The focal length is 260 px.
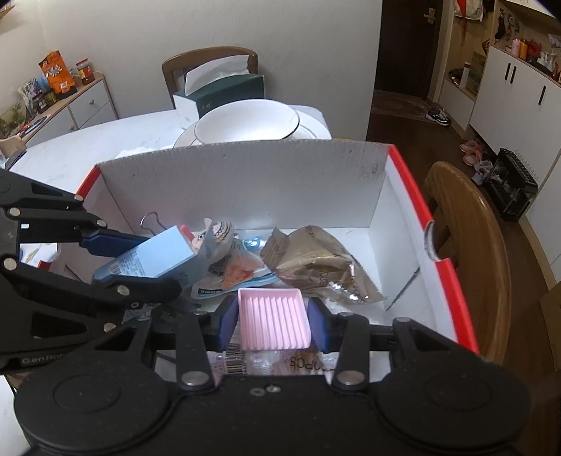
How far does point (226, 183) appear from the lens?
237 millimetres

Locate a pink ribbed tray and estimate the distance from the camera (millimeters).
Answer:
(273, 317), 145 millimeters

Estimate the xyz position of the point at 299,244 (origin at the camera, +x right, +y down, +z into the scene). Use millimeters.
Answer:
(14, 13, 203)

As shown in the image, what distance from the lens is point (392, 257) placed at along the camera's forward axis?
0.687 feet

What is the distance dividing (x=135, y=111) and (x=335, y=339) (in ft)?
4.752

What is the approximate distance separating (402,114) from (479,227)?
2.312 meters

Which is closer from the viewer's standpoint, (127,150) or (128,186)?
(128,186)

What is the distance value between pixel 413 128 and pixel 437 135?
230 mm

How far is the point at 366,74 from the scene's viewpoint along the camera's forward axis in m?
0.986

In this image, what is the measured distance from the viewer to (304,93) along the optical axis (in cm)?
108.6

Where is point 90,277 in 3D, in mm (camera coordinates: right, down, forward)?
(-173, 43, 192)

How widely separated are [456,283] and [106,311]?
7.09 inches

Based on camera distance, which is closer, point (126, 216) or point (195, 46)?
point (126, 216)

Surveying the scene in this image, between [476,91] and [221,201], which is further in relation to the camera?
[476,91]

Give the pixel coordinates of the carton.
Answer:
[155,259]

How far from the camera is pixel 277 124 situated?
288 millimetres

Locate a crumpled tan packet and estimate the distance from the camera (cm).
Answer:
(315, 264), 18.3 cm

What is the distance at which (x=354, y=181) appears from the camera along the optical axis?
0.765 feet

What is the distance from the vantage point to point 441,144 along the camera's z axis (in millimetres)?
1824

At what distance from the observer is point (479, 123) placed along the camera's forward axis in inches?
63.20
